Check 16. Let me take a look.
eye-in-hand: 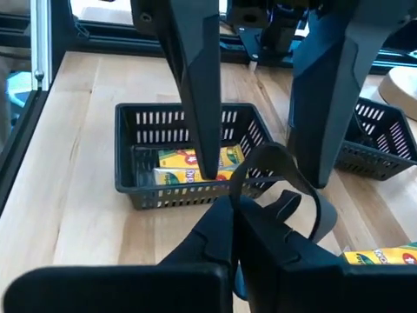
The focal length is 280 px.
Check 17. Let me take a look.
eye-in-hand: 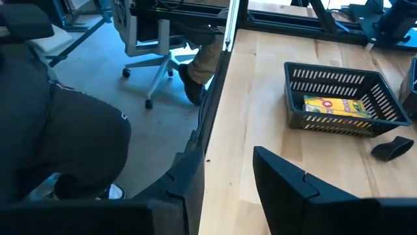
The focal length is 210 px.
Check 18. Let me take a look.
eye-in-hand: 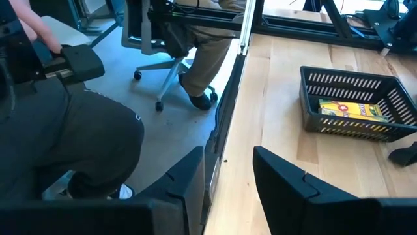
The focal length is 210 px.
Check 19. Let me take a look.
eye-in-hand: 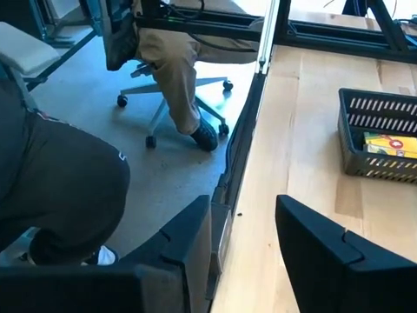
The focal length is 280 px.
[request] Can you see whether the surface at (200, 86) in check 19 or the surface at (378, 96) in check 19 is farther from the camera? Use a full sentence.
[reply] Between the surface at (200, 86) in check 19 and the surface at (378, 96) in check 19, the one lying at greater depth is the surface at (200, 86) in check 19.
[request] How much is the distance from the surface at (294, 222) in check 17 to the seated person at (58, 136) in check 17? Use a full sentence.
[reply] The seated person at (58, 136) in check 17 lies at a distance from the surface at (294, 222) in check 17 of about 0.65 m.
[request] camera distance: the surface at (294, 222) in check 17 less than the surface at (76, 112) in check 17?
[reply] yes
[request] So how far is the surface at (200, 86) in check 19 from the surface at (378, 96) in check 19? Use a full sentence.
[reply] The segment joining the surface at (200, 86) in check 19 and the surface at (378, 96) in check 19 has a length of 1.56 m.
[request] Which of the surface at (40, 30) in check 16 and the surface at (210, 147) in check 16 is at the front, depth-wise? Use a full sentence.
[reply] Measured from the camera, the closer of the surface at (40, 30) in check 16 and the surface at (210, 147) in check 16 is the surface at (210, 147) in check 16.
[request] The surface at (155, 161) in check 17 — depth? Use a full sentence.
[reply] From where the picture was taken, the surface at (155, 161) in check 17 is about 1.20 m away.
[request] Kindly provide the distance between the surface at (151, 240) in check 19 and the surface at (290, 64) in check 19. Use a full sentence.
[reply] distance from the surface at (151, 240) in check 19 to the surface at (290, 64) in check 19 is roughly 0.48 m
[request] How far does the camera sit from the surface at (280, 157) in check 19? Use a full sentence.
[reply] By my estimate, the surface at (280, 157) in check 19 is 0.34 m from the camera.
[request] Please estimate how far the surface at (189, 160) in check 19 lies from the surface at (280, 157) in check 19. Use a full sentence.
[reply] From the surface at (189, 160) in check 19 to the surface at (280, 157) in check 19 it is 1.11 m.
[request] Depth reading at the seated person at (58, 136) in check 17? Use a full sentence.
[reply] The photo places the seated person at (58, 136) in check 17 at a depth of 0.55 m.
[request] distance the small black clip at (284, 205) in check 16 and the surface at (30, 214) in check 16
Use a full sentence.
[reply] As the crow flies, the small black clip at (284, 205) in check 16 to the surface at (30, 214) in check 16 is 0.24 m.
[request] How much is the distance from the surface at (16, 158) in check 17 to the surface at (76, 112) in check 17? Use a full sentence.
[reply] The actual distance between the surface at (16, 158) in check 17 and the surface at (76, 112) in check 17 is close to 0.16 m.
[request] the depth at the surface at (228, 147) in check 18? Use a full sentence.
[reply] The distance from the camera to the surface at (228, 147) in check 18 comes out to 0.31 m.
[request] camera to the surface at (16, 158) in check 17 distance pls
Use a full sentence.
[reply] The distance between the lens and the surface at (16, 158) in check 17 is 0.49 m.
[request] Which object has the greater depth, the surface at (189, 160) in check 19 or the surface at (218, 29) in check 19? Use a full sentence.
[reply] In terms of distance to the camera, between the surface at (189, 160) in check 19 and the surface at (218, 29) in check 19 the larger belongs to the surface at (189, 160) in check 19.
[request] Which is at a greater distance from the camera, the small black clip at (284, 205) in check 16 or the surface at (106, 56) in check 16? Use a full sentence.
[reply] When the small black clip at (284, 205) in check 16 and the surface at (106, 56) in check 16 are compared by camera distance, the farther is the surface at (106, 56) in check 16.
